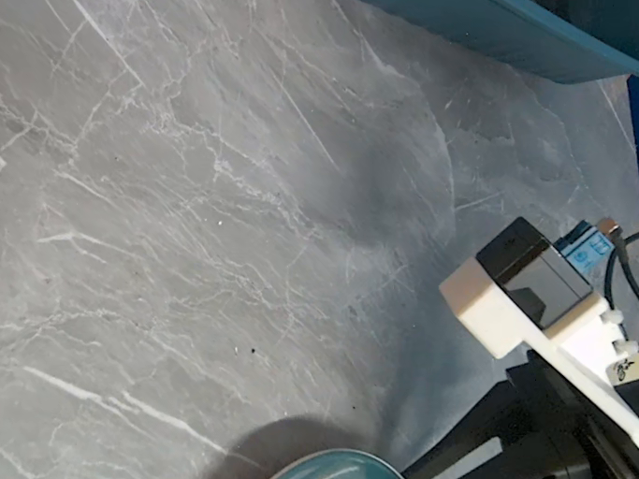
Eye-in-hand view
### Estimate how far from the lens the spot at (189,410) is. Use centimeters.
About 25.1 cm.

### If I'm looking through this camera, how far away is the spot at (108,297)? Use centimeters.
About 22.5 cm.

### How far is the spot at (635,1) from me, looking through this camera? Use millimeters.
About 551 mm.

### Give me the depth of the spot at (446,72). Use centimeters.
About 43.9 cm.

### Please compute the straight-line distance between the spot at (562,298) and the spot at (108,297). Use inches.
About 7.0 in.

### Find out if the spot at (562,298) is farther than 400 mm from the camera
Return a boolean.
False

